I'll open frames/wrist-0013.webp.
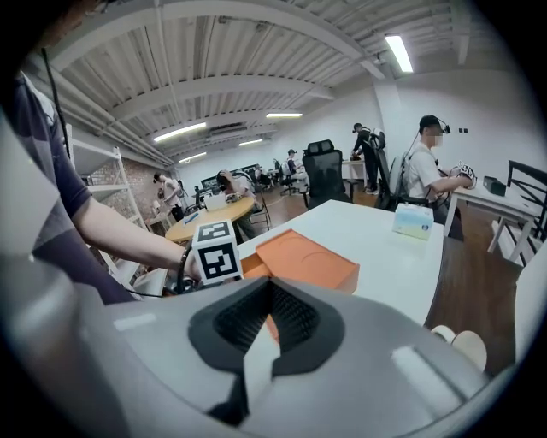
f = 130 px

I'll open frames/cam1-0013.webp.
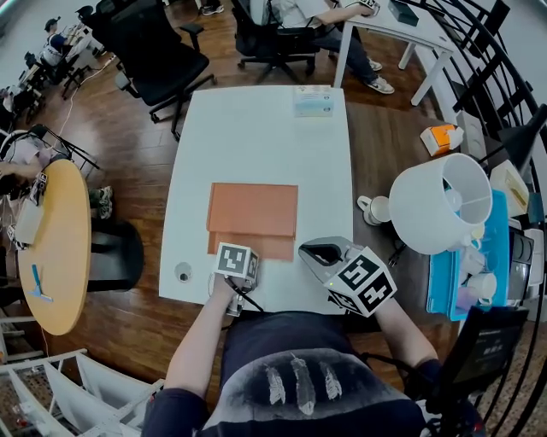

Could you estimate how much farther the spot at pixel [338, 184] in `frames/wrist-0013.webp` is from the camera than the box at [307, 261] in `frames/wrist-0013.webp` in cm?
120.2 centimeters

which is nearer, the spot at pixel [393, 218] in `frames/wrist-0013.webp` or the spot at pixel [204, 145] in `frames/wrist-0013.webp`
the spot at pixel [393, 218] in `frames/wrist-0013.webp`

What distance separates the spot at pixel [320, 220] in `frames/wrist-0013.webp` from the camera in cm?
57.9 centimeters

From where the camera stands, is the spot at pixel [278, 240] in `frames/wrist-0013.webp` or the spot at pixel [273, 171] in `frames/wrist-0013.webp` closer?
the spot at pixel [278, 240] in `frames/wrist-0013.webp`

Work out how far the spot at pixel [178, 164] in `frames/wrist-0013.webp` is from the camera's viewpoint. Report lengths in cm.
450.5 centimeters

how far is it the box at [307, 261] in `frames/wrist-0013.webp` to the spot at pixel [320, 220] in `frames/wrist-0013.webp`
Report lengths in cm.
33.7 centimeters

